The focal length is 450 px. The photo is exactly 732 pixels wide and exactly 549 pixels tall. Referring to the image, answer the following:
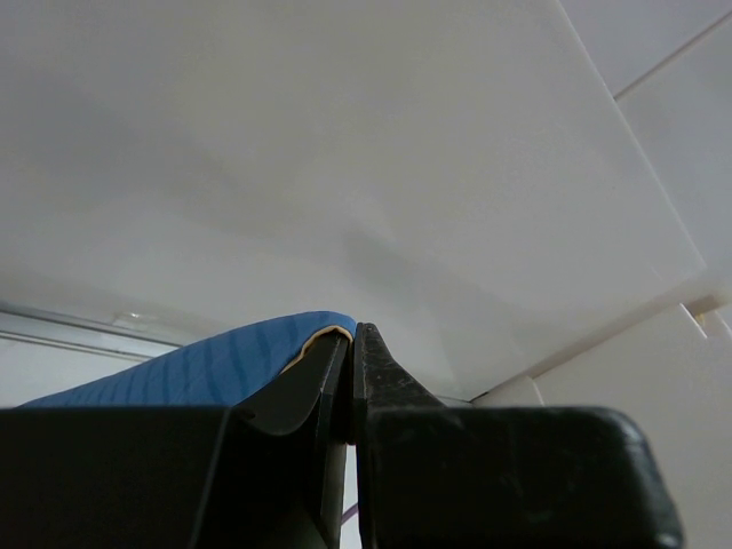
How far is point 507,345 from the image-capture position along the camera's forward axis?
0.849m

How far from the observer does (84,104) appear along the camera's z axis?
0.319 meters

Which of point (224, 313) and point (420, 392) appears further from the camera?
point (224, 313)

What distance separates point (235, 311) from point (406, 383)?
0.516 m

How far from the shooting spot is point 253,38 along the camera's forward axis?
1.006 feet

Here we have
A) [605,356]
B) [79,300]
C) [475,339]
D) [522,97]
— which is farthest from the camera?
[605,356]

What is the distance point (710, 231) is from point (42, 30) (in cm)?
82.5

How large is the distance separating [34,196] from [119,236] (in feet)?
0.245

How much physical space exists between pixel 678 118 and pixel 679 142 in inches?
1.58

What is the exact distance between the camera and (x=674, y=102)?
0.448 metres

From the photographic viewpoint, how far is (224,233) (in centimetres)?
45.5

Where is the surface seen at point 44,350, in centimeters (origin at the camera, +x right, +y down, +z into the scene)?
(-34.7, 7.4, 47.2)

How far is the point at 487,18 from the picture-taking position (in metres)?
0.334

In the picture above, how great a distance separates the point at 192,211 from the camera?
16.60 inches

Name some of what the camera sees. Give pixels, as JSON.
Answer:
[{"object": "blue hem", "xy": [196, 364]}]

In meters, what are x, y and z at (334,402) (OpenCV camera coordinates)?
(-0.007, 0.026, 0.096)

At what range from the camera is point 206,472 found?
0.107ft

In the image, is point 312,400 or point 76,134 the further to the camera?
point 76,134
